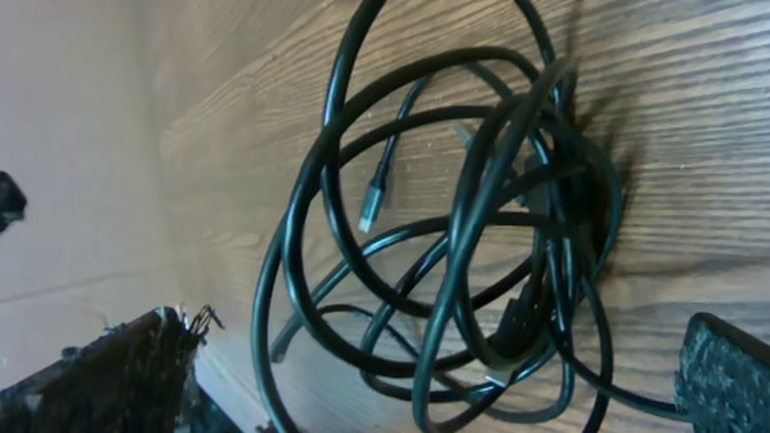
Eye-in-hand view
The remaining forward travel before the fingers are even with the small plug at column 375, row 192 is 18.7 centimetres.
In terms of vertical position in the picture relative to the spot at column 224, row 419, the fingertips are further up.
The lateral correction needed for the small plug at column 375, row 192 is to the left.
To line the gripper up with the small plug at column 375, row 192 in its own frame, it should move 4.2 centimetres to the left and 7.2 centimetres down.
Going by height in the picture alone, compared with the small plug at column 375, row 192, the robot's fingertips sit lower.
